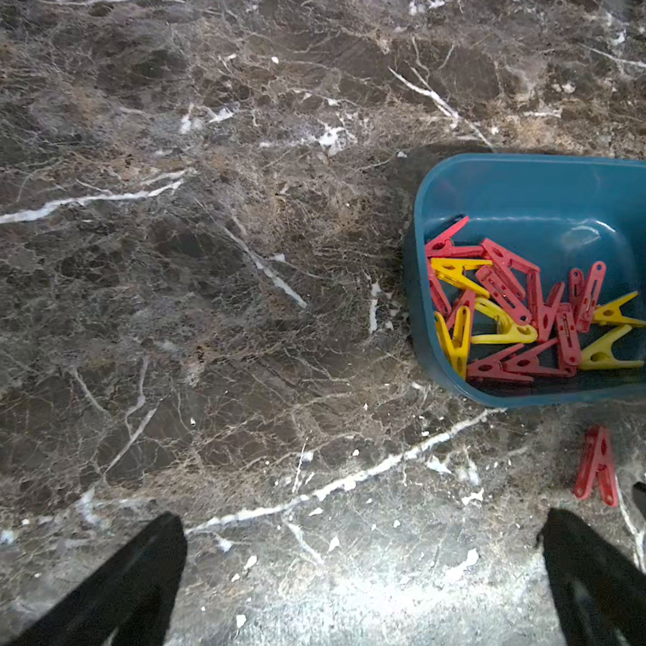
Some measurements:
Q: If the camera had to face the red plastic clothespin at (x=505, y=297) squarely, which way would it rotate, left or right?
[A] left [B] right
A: [B]
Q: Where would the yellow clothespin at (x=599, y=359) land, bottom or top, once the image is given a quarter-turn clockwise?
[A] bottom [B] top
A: [A]
